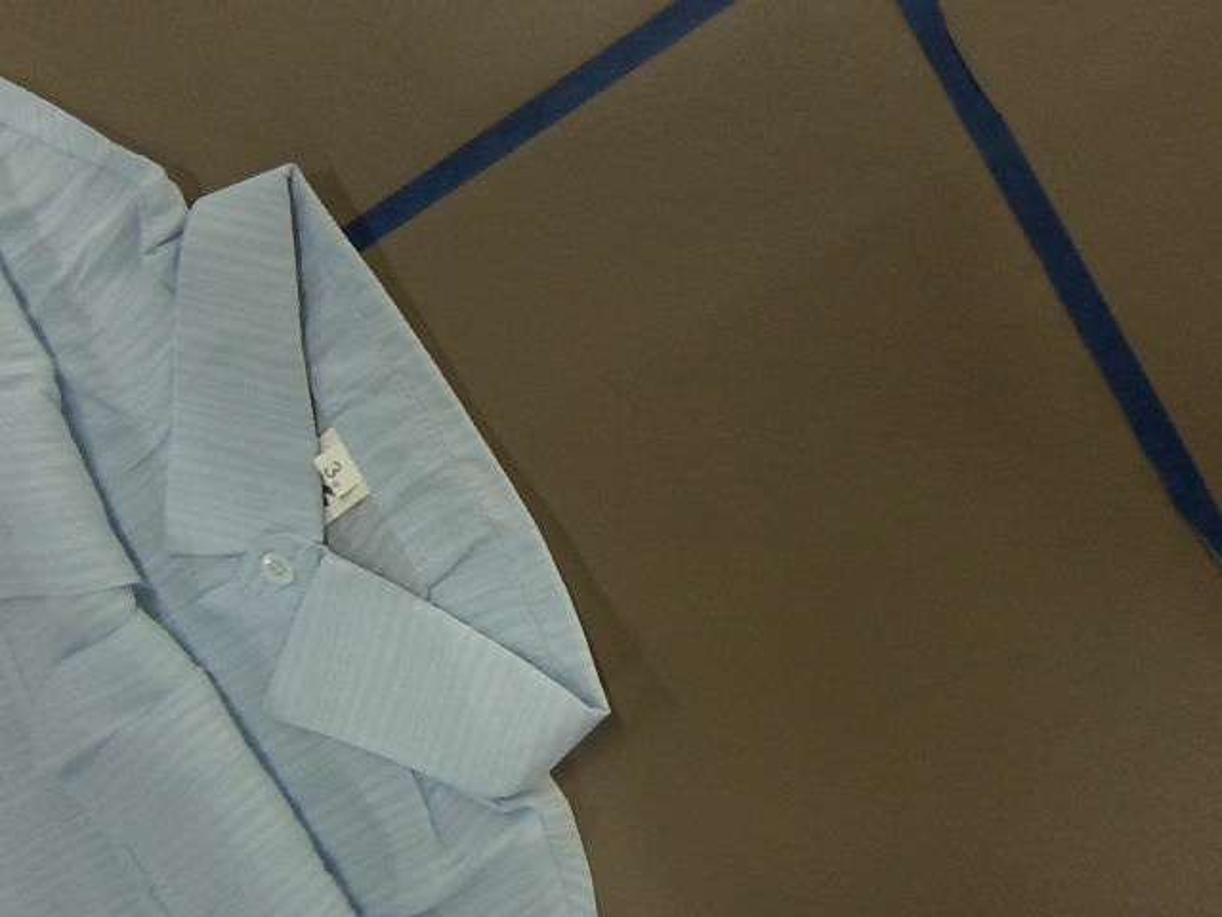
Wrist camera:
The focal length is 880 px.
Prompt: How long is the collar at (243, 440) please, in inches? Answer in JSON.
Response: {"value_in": 4.6}

